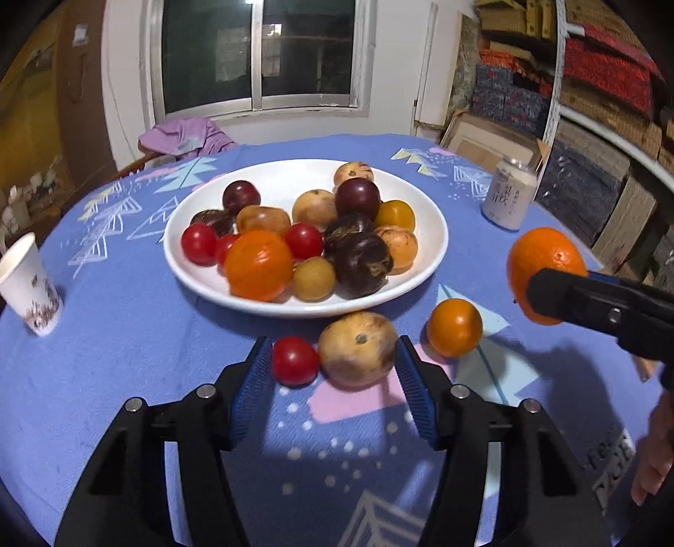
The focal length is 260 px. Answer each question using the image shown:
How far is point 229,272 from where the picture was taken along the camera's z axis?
0.492 ft

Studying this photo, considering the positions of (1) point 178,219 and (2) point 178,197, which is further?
(2) point 178,197

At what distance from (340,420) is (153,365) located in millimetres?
128

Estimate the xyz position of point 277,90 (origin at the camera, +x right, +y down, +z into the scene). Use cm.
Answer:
(-29.3, -99.6, 109.5)

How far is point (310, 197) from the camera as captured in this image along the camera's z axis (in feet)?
0.71

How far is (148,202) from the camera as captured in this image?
0.31 m

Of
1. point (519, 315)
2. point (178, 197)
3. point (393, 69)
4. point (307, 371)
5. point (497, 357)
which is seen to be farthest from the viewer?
point (393, 69)

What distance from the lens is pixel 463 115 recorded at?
114.1 centimetres

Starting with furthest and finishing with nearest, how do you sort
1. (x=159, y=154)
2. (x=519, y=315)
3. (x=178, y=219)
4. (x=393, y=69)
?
(x=393, y=69) > (x=159, y=154) > (x=178, y=219) > (x=519, y=315)

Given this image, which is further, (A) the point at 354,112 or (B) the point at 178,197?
(A) the point at 354,112

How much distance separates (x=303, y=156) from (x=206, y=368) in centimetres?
39.1

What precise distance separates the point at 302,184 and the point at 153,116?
130.8 centimetres

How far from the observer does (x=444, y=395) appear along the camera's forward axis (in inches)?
2.92

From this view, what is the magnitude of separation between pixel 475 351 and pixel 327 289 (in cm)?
11.5

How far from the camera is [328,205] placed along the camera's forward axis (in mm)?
217

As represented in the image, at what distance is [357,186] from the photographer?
0.21 m

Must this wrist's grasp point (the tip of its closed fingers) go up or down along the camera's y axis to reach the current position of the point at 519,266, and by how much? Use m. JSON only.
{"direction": "up", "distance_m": 0.040}

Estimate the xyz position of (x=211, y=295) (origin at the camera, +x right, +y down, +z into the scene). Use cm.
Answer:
(-7.0, 1.1, 13.8)

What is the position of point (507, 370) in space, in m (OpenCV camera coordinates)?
(0.125, 0.067, 0.146)

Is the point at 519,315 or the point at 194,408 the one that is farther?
the point at 519,315

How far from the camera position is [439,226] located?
21.5 centimetres

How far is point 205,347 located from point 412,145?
56.1 centimetres

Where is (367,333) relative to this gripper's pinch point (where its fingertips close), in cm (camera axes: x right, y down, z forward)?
(1.9, -0.5, 0.5)

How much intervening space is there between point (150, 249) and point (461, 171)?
528 mm

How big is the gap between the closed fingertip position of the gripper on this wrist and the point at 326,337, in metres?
0.008

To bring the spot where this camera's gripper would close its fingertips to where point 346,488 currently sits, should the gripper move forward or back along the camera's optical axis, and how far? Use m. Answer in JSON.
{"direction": "back", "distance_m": 0.033}

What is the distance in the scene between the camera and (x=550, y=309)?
0.07 m
